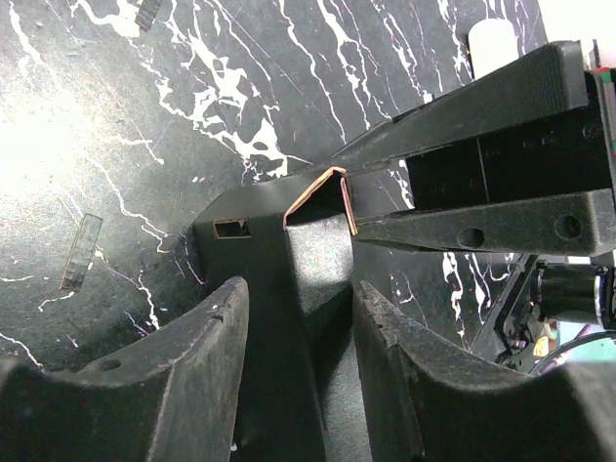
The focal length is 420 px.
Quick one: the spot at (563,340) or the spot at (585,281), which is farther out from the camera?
The spot at (563,340).

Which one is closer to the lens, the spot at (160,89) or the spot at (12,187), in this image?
The spot at (12,187).

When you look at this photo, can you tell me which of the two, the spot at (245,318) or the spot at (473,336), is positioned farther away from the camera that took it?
The spot at (473,336).

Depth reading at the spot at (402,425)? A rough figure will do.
7 cm.

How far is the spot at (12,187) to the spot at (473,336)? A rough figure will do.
35 cm.

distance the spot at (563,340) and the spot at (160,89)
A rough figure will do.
53 cm.

